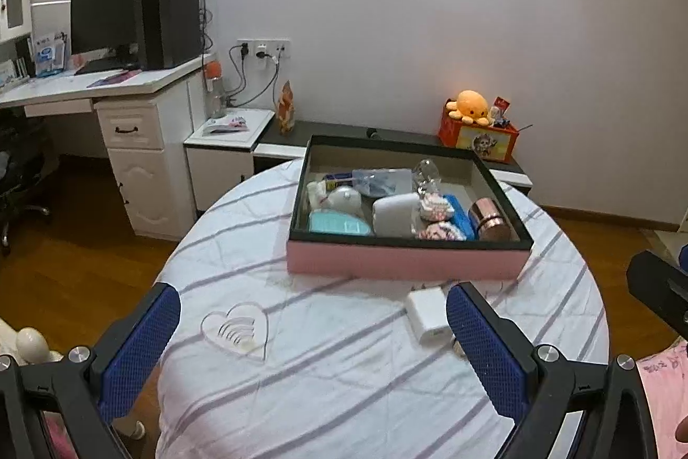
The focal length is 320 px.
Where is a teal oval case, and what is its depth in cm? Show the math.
Location: (338, 223)
Endpoints: (308, 220), (367, 224)
Apparent size = √((367 - 308)² + (224 - 220)²) = 59 px
Physical size ≈ 6.6 cm
Depth = focal length × physical size / apparent size = 320 × 6.6 / 59 = 35.8 cm
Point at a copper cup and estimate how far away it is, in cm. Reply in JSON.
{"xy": [490, 219], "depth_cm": 35.8}
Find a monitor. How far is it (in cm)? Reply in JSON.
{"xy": [105, 21], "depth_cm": 117.4}
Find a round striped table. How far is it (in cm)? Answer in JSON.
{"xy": [345, 397], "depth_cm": 22.2}
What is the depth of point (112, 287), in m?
1.119
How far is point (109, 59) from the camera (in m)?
1.323
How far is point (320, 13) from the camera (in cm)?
124.8
